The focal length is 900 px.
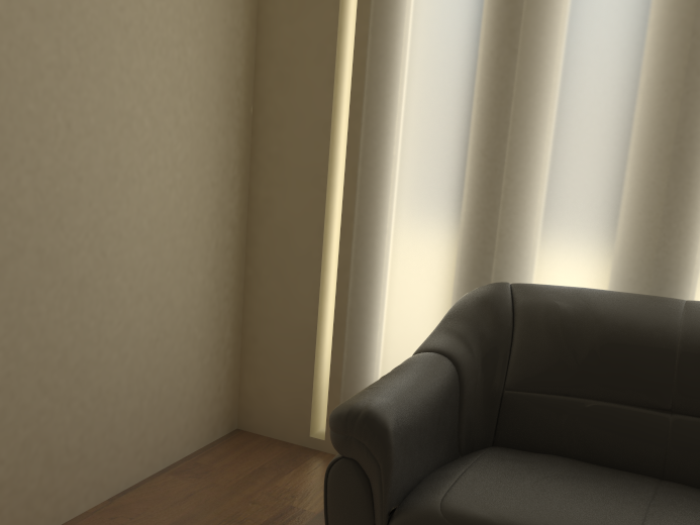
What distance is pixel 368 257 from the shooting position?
133 inches

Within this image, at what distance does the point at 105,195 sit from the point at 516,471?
5.00 feet

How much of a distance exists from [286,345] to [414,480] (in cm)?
129

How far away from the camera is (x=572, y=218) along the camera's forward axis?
9.91 feet

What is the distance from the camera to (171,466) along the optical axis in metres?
3.39

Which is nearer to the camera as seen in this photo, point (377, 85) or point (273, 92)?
point (377, 85)

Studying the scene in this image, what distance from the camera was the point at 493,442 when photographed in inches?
110

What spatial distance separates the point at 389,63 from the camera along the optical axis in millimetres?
3242

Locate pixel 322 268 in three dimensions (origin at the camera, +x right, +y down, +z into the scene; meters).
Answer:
(-0.11, 0.02, 3.52)

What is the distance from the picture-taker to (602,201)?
2.97 meters

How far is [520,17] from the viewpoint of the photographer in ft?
9.87

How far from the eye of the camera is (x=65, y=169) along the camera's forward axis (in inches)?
106

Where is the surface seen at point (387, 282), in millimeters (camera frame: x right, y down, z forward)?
(141, 75, 3367)

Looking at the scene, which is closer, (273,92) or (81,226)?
(81,226)

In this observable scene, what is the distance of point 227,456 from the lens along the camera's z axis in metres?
3.51

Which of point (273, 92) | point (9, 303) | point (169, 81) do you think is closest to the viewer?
point (9, 303)

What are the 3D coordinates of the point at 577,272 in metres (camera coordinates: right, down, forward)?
(0.78, 0.03, 3.04)

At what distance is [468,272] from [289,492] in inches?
40.7

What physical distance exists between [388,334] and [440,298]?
26 centimetres

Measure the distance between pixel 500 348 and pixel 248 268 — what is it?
4.13 feet

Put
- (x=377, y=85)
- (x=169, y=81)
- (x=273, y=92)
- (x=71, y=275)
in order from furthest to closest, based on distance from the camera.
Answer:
(x=273, y=92)
(x=377, y=85)
(x=169, y=81)
(x=71, y=275)

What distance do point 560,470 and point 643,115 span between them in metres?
1.19

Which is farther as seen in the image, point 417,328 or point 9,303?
point 417,328
